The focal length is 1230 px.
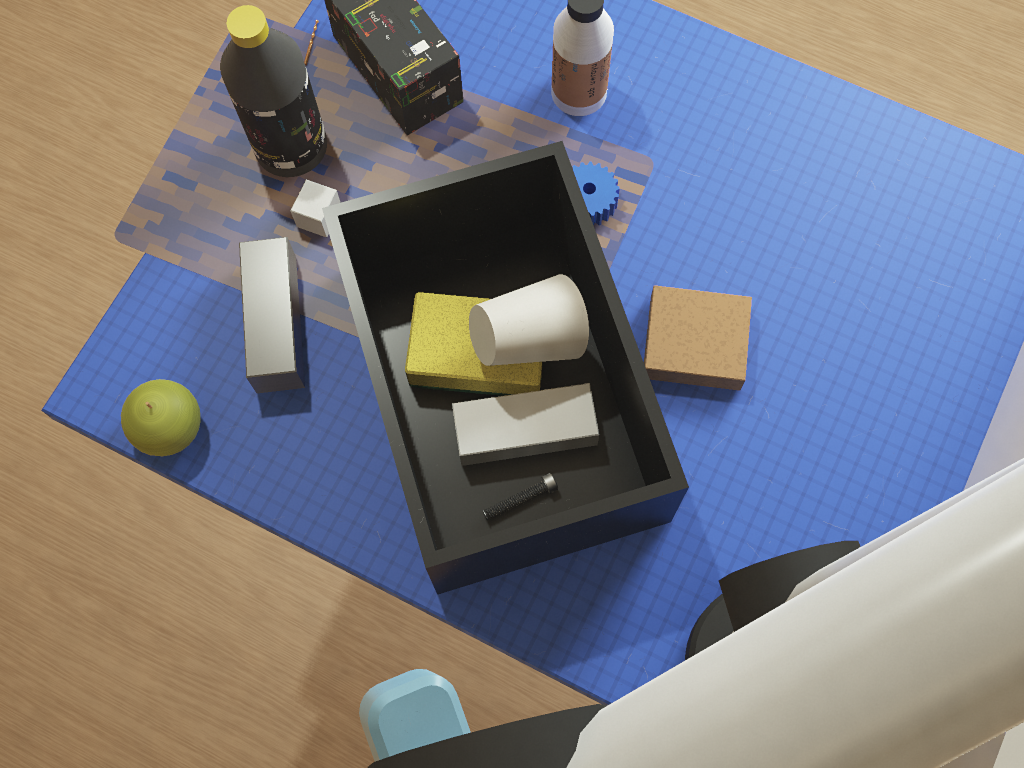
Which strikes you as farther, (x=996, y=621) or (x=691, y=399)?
(x=691, y=399)

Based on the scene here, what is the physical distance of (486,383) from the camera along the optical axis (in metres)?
1.014

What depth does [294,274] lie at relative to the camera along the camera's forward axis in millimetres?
1065

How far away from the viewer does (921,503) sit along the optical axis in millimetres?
1011

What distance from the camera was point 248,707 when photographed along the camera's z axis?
180.1cm

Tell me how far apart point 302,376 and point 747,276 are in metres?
0.396

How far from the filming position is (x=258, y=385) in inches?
40.51

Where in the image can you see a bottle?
(272, 95)

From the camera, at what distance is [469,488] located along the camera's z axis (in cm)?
101.6

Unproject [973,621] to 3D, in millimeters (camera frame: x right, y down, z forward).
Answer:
(151, 78, 402)

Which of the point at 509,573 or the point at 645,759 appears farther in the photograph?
the point at 509,573

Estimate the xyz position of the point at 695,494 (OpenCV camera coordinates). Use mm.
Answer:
(152, 92, 1016)

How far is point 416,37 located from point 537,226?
0.195 meters

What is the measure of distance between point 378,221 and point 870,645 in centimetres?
66.7

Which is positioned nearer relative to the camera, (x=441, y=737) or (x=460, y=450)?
(x=441, y=737)

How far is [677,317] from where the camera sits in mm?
1037

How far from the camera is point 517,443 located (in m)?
0.995

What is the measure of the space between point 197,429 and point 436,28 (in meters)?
0.403
